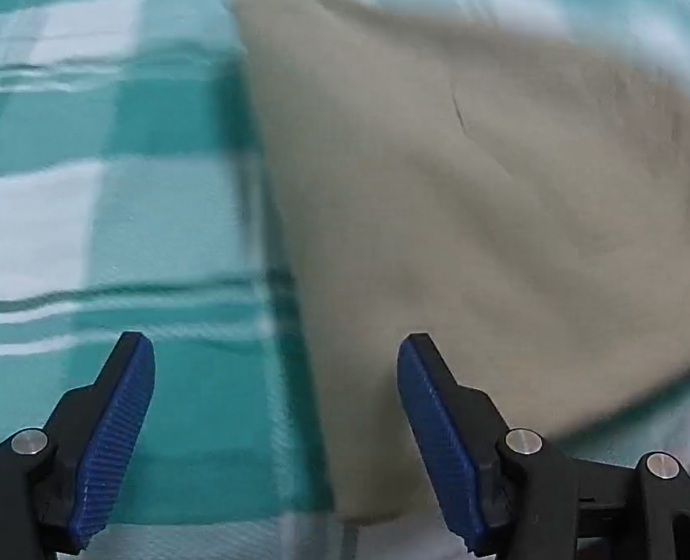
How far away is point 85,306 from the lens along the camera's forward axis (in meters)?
0.182

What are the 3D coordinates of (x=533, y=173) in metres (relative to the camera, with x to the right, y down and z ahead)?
(0.082, -0.043, 0.204)

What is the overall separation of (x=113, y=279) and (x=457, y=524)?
0.166 m

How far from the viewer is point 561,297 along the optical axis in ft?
0.597

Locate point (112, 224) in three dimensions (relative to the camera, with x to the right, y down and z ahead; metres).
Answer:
(-0.103, -0.023, 0.207)

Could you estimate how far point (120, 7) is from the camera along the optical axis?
0.293 m

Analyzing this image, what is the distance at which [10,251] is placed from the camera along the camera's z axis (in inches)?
7.53

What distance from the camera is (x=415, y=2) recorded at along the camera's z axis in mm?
332

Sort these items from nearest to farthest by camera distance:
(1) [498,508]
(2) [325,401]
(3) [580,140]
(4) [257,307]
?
(1) [498,508] < (2) [325,401] < (4) [257,307] < (3) [580,140]

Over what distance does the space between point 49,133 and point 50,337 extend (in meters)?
0.127

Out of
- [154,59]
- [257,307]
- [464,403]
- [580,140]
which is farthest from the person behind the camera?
[154,59]

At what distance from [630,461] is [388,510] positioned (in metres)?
0.121

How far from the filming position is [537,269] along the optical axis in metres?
0.184

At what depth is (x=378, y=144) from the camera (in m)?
0.188

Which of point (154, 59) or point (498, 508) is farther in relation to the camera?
point (154, 59)

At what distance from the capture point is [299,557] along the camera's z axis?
16.0 centimetres

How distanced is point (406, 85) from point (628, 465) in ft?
0.648

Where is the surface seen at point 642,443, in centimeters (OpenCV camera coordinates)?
(13.5, 7.7, 19.0)

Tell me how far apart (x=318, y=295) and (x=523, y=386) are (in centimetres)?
7.8

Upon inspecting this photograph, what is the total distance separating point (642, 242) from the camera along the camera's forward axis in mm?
204

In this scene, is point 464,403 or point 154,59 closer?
point 464,403

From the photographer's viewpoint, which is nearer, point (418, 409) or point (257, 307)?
point (418, 409)

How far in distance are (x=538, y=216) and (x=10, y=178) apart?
25.1cm
